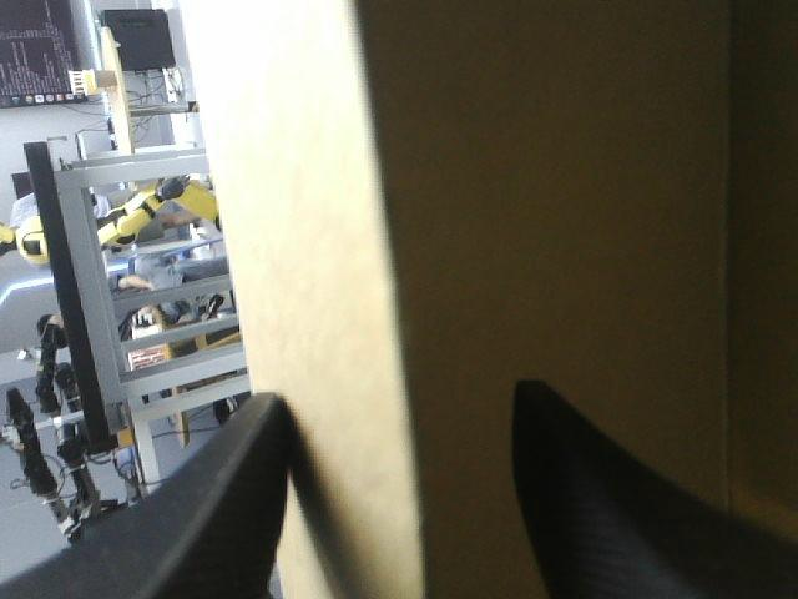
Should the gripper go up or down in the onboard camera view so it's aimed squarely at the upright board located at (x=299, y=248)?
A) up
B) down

A

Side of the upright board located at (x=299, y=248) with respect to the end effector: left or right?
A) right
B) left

B

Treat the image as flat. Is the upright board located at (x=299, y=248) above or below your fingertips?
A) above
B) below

A

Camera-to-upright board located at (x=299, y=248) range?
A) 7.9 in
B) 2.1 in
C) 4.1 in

C

